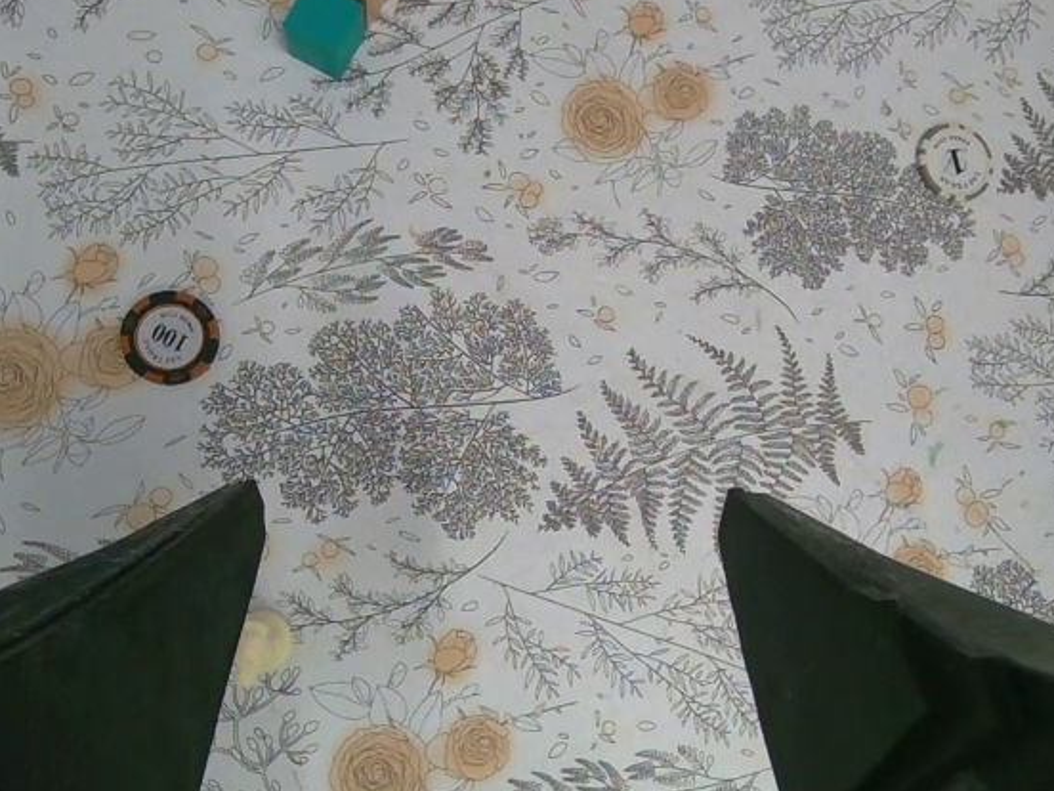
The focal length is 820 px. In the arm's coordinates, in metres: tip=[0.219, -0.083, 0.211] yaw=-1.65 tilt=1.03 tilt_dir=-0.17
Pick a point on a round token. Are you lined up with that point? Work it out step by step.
Round token: pixel (168, 325)
Going straight down, the gripper lands at: (425, 519)
Error right in the image: about -0.109 m
Error up in the image: about 0.079 m
Image right, in the arm's axes = (cos(yaw), sin(yaw)) = (cos(-1.65), sin(-1.65)) = (-0.079, -0.997)
Image up, in the arm's axes = (-sin(yaw), cos(yaw)) = (0.997, -0.079)
Move = error right * image right + error up * image up = -0.109 * (-0.079, -0.997) + 0.079 * (0.997, -0.079) = (0.087, 0.102) m
Target = tip + move = (0.219, -0.083) + (0.087, 0.102) = (0.306, 0.019) m
Length of the move = sqrt(0.087^2 + 0.102^2) = 0.134 m
Lined up (within 0.02 m)? 0.134 >= 0.02, so no
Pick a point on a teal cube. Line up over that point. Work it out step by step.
Teal cube: pixel (327, 14)
Going straight down, the gripper lands at: (425, 519)
Error right in the image: about -0.047 m
Error up in the image: about 0.208 m
Image right, in the arm's axes = (cos(yaw), sin(yaw)) = (cos(-1.65), sin(-1.65)) = (-0.079, -0.997)
Image up, in the arm's axes = (-sin(yaw), cos(yaw)) = (0.997, -0.079)
Move = error right * image right + error up * image up = -0.047 * (-0.079, -0.997) + 0.208 * (0.997, -0.079) = (0.211, 0.030) m
Target = tip + move = (0.219, -0.083) + (0.211, 0.030) = (0.430, -0.053) m
Length of the move = sqrt(0.211^2 + 0.030^2) = 0.213 m
Lined up already (within 0.02 m)? 0.213 >= 0.02, so no
